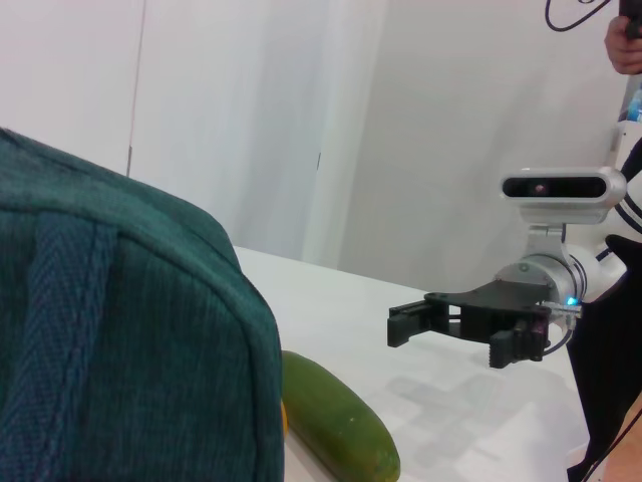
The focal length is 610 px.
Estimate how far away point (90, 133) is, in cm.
69.2
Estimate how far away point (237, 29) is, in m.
0.936
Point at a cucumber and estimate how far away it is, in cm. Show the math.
Position in the image: (336, 423)
Endpoints: (307, 445), (359, 398)
Size in the image = √((359 − 307)² + (445 − 398)²) = 70 px
True size ≈ 4.8 cm
Distance from the camera = focal length × true size ÷ size in the image = 610 × 4.8 ÷ 70 = 41.8 cm
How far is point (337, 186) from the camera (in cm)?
156.2
